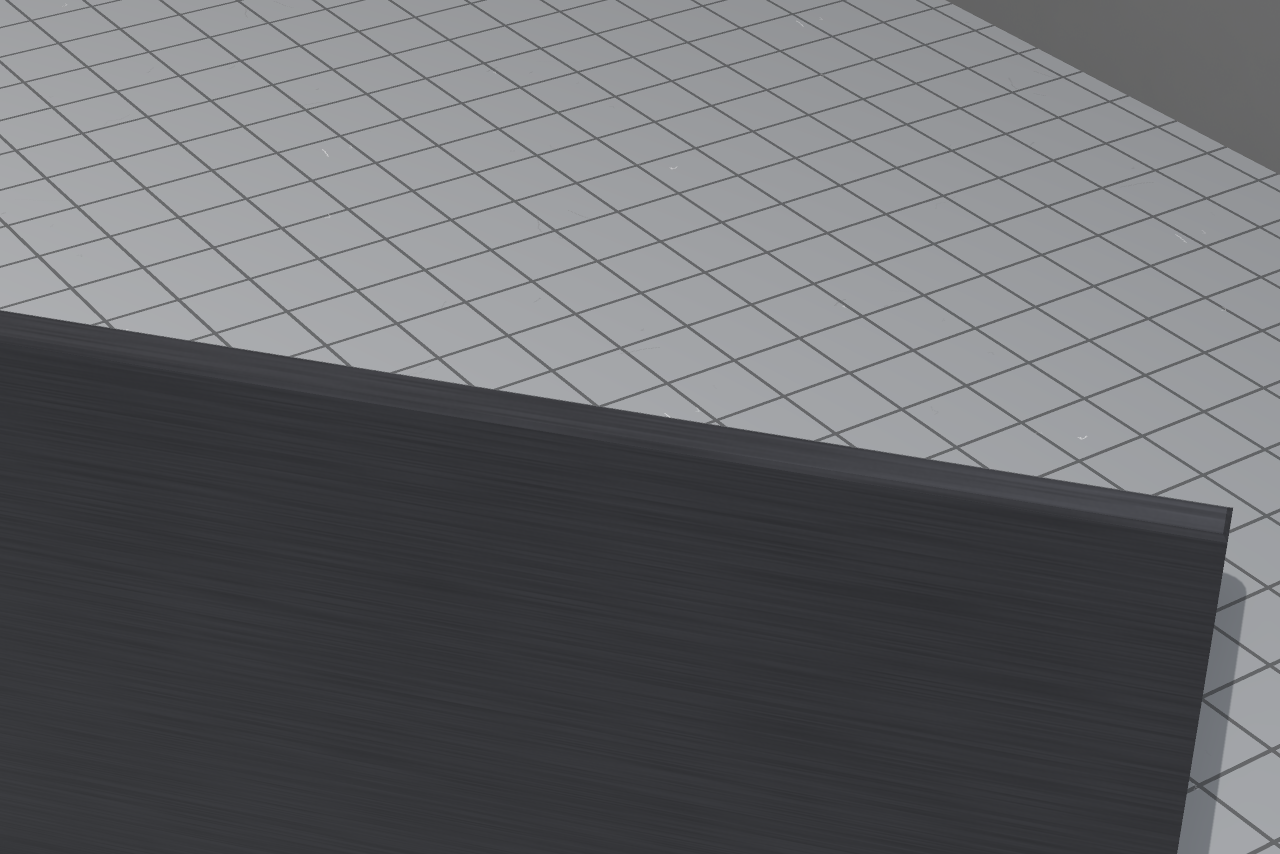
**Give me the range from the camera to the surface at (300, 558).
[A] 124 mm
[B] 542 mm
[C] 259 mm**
B

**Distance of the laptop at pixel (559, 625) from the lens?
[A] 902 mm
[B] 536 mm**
B

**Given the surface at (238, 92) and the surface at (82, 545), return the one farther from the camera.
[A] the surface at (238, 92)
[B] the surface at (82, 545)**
A

